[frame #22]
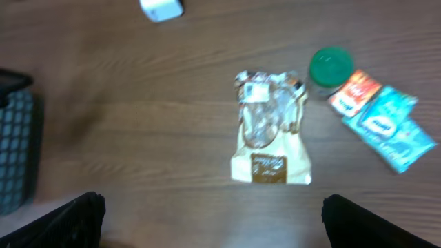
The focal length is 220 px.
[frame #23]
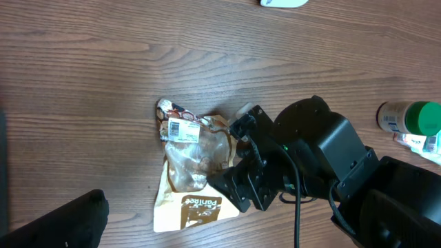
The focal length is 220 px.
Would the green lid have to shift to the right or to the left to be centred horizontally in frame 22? left
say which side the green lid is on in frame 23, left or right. right
